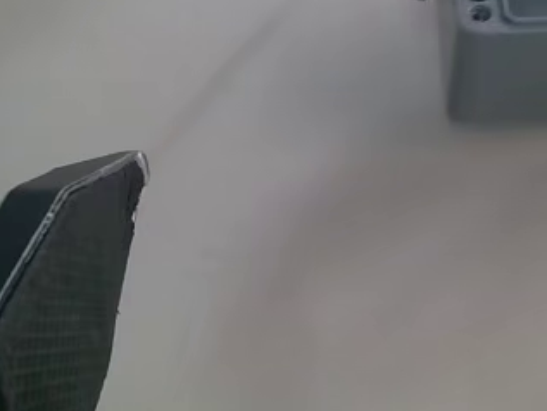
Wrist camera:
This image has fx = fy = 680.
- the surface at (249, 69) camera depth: 22.1 centimeters.
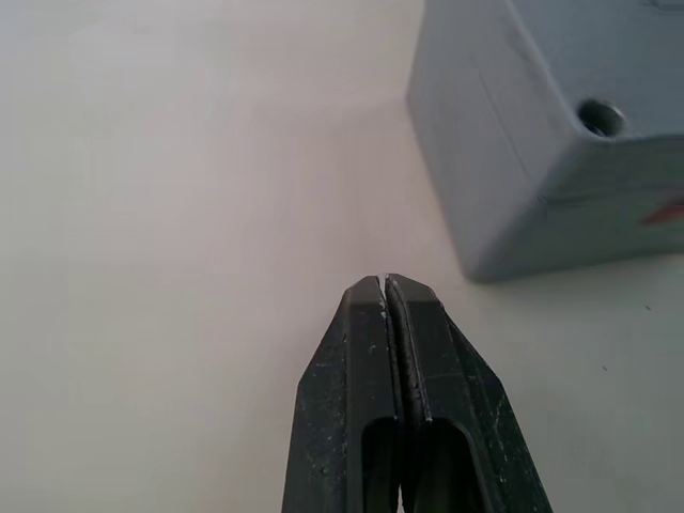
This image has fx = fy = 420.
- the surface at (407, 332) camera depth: 7.0 centimeters.
